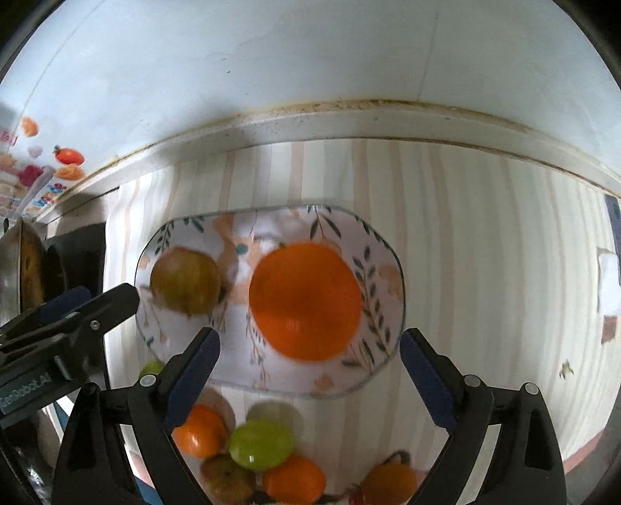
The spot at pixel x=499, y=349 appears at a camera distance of 172mm.
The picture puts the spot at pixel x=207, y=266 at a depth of 180mm.
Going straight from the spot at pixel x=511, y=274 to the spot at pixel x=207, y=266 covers 286mm.
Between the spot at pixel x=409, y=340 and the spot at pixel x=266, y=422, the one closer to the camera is the spot at pixel x=409, y=340.
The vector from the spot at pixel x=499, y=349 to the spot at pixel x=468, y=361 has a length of 40mm.
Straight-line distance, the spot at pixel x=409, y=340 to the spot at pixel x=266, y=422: 166mm.
